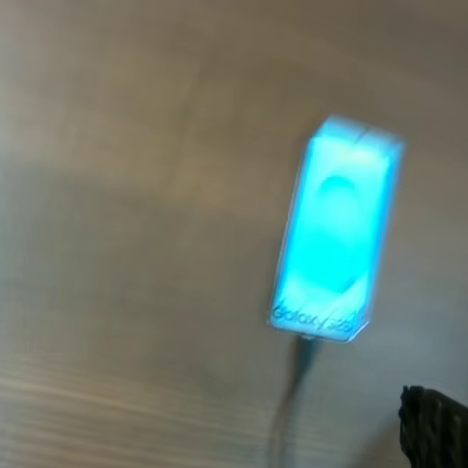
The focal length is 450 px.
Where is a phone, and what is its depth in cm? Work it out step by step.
Location: (333, 241)
Edges: (315, 335), (357, 123)
Span in the image = √((357 − 315)² + (335 − 123)²) = 216 px
Real span ≈ 16.2 cm
Depth = focal length × real span ÷ span in the image = 450 × 16.2 ÷ 216 = 33.8 cm
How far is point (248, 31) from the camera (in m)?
0.317
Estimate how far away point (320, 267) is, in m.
0.326
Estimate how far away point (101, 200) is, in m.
0.296
